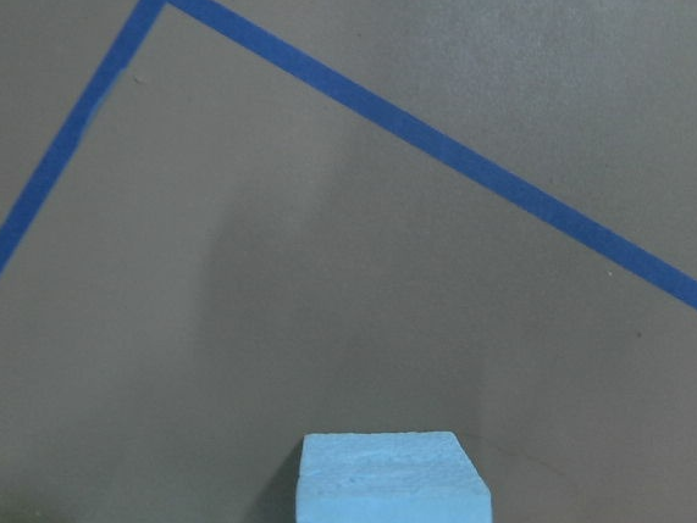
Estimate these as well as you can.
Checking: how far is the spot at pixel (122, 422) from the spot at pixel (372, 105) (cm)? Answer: 16.3 centimetres
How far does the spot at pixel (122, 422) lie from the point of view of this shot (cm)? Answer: 22.6 centimetres
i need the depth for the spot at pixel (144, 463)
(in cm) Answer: 22.7 centimetres
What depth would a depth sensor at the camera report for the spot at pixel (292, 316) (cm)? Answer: 22.7 centimetres
